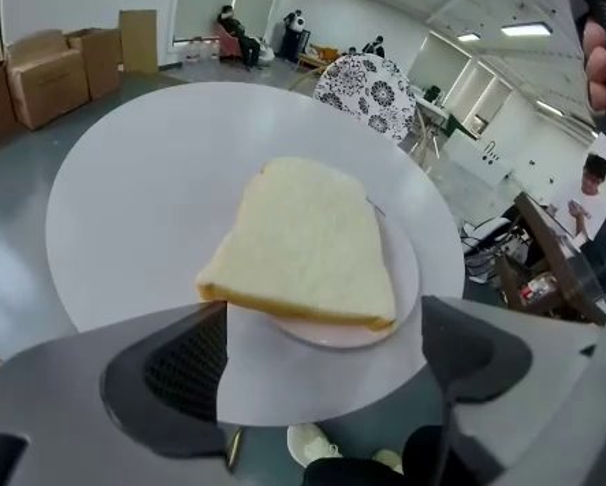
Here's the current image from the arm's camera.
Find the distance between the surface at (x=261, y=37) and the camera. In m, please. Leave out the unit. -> 3.80
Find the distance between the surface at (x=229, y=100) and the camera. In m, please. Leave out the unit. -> 0.30
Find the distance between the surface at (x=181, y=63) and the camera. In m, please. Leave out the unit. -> 2.41
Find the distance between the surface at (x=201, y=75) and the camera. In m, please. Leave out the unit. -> 2.42
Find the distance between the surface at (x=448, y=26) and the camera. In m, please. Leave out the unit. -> 2.56
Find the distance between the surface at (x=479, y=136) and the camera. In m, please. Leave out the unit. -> 4.61
